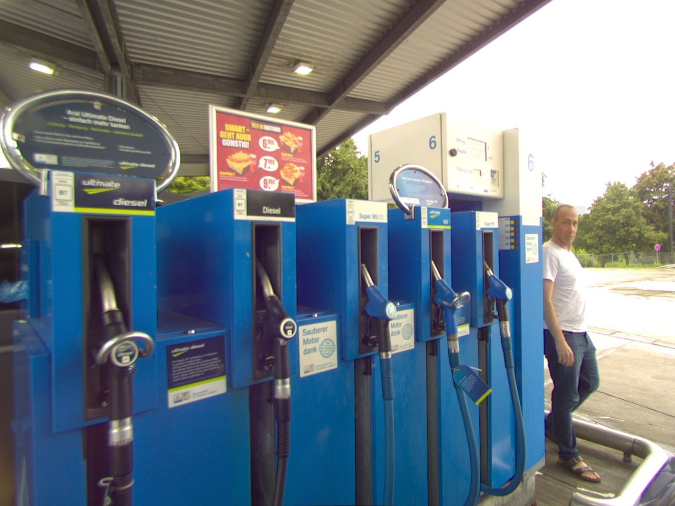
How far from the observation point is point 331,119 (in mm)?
1498

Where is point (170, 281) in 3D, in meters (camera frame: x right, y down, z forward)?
(-0.92, 0.15, 2.33)

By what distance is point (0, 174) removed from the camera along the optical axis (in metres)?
1.97

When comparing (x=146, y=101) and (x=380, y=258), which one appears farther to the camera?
(x=380, y=258)

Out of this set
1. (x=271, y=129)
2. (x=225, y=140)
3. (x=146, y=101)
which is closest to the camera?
(x=146, y=101)

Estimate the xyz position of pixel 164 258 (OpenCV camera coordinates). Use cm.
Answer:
(-91, 3, 223)

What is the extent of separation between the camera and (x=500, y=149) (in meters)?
2.06

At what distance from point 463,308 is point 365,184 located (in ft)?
32.5

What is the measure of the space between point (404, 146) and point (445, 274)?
80.8 ft

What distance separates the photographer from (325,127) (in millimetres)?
1534

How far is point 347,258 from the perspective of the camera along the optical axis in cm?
197

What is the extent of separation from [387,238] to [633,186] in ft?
195

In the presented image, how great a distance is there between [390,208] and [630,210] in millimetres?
55986

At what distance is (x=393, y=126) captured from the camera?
208 centimetres

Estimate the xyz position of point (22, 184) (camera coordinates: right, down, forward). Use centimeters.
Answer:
(-147, -31, 199)

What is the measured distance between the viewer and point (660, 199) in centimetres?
5224

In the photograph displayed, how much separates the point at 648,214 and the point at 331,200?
201 ft

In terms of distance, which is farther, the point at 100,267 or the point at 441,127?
the point at 441,127

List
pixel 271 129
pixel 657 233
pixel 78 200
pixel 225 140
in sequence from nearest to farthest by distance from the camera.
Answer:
pixel 271 129
pixel 225 140
pixel 78 200
pixel 657 233

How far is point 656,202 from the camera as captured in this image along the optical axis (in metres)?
47.7

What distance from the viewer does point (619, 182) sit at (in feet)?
161

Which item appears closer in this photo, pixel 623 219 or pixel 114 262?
pixel 114 262

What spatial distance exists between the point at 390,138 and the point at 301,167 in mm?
782
